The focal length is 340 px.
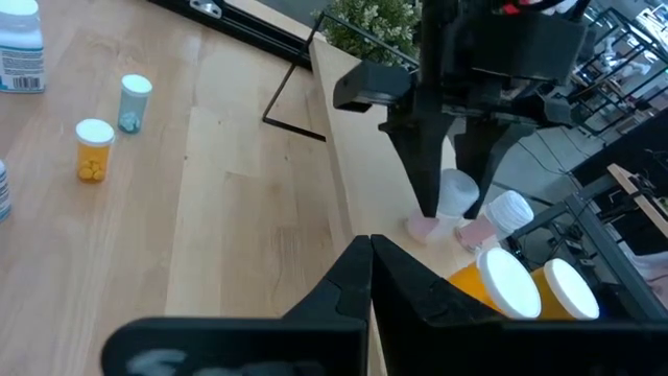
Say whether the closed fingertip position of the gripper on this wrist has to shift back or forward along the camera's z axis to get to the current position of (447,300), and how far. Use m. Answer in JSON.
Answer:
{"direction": "back", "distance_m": 0.045}

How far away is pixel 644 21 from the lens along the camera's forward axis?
13.376 ft

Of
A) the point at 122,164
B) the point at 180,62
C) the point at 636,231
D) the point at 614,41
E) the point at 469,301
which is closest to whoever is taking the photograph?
the point at 469,301

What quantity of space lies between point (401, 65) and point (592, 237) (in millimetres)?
2398

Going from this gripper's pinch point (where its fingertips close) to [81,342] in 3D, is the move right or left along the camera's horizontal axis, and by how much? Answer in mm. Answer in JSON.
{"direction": "left", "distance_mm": 197}

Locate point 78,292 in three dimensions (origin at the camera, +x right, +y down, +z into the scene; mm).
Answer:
(-201, 81, 262)

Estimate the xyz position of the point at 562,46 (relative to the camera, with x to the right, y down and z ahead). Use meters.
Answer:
(0.132, -0.083, 0.194)

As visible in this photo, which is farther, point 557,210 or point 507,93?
point 557,210

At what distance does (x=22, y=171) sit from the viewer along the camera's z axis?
0.291m

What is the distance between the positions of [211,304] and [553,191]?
14.068ft

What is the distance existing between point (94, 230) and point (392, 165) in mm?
279

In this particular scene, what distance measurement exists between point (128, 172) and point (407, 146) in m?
0.281

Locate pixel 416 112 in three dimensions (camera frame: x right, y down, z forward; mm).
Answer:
(54, -52, 225)

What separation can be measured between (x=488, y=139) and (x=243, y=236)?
26.2 cm

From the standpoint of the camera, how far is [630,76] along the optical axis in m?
4.308

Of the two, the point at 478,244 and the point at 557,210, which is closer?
the point at 478,244

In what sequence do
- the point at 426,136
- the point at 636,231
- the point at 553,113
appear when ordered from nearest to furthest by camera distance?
the point at 426,136
the point at 553,113
the point at 636,231

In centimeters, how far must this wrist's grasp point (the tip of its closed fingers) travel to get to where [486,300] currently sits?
12.5

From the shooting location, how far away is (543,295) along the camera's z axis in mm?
236

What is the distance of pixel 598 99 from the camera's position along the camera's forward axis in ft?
15.061

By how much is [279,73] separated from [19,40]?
364 mm

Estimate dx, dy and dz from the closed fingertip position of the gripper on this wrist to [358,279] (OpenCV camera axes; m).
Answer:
(-0.006, 0.001, -0.036)

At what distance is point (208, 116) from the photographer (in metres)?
0.449

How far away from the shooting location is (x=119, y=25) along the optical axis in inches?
18.07

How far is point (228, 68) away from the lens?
53.3cm

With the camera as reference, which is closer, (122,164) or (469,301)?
(469,301)

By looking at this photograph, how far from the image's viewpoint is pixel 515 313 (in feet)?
0.603
